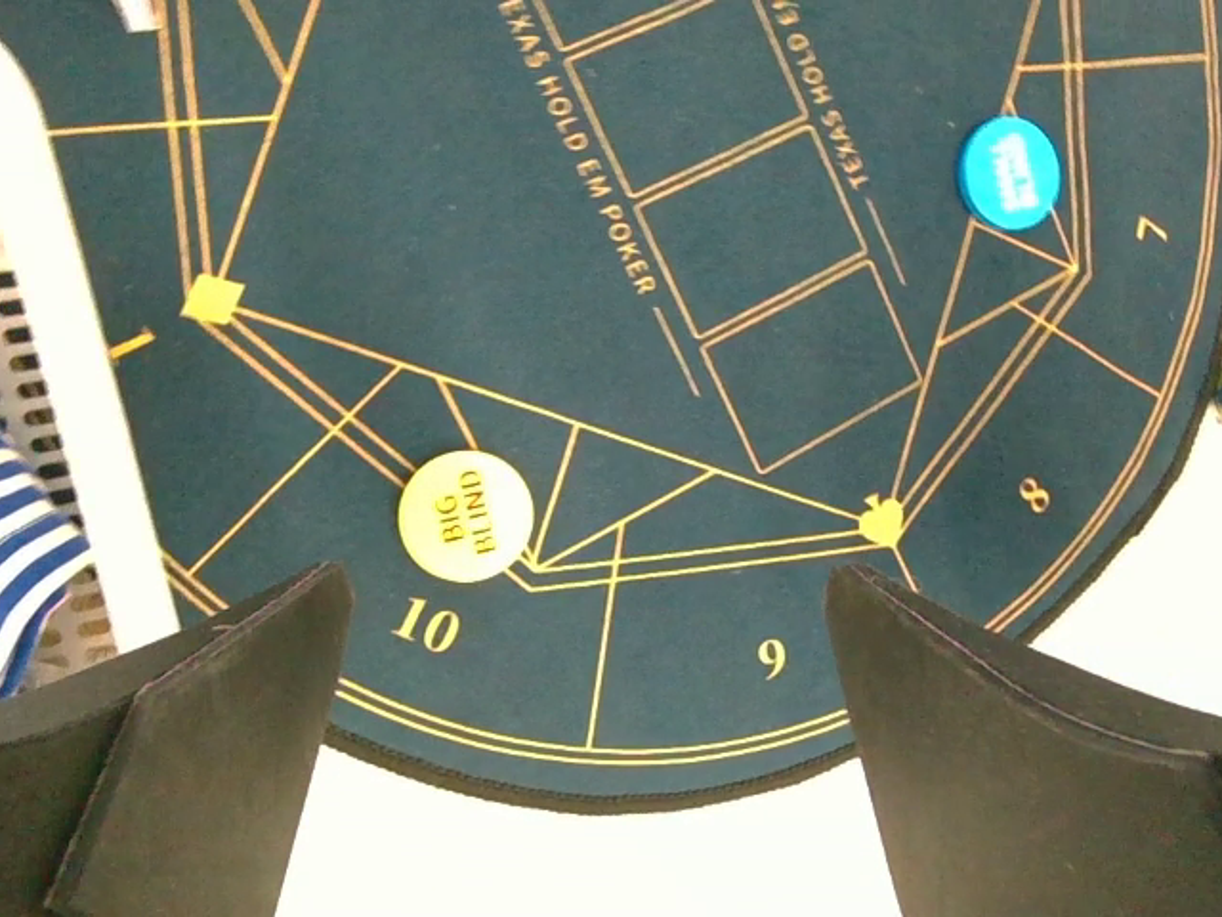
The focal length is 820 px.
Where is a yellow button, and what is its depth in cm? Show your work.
Location: (466, 497)
Opposite edges: (400, 516), (533, 516)
Size in the image = 533 - 400 = 133 px
Real size ≈ 5.1 cm
Depth = focal length · real size / size in the image = 820 · 5.1 / 133 = 31.4 cm
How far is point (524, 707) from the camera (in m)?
0.329
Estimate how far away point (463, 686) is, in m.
0.324
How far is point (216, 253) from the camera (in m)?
0.298
